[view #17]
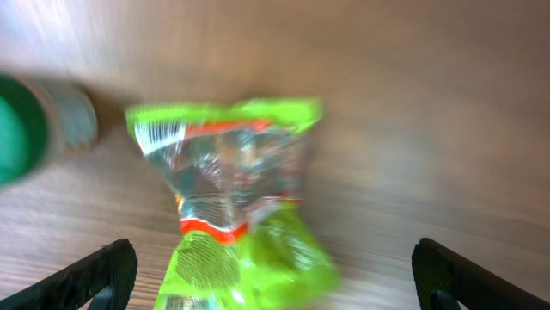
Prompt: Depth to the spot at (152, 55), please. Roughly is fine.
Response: 20 centimetres.

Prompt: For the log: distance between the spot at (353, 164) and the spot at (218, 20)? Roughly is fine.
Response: 15 centimetres.

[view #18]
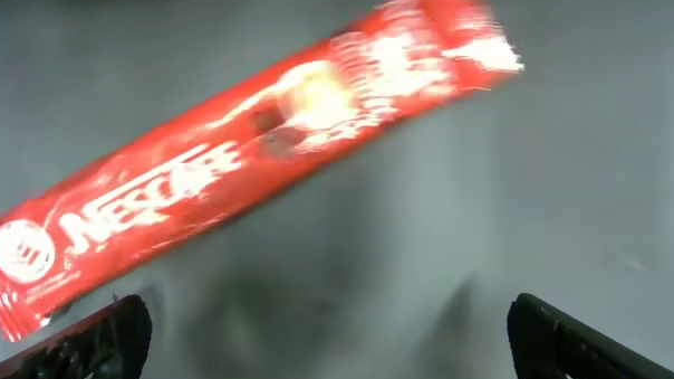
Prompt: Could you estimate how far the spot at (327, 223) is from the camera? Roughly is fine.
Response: 11 centimetres.

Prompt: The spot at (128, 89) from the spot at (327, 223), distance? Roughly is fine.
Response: 7 centimetres.

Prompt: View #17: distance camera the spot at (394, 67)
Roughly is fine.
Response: 22 centimetres.

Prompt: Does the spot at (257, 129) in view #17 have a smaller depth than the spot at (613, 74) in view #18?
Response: No.

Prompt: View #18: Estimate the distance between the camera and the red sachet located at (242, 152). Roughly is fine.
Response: 9 centimetres.

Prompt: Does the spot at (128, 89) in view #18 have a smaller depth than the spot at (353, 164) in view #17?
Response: Yes.

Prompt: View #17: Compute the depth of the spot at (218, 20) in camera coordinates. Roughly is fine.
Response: 20 centimetres.

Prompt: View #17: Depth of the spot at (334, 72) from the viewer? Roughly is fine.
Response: 22 centimetres.

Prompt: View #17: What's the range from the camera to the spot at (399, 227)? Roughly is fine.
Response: 26 centimetres.

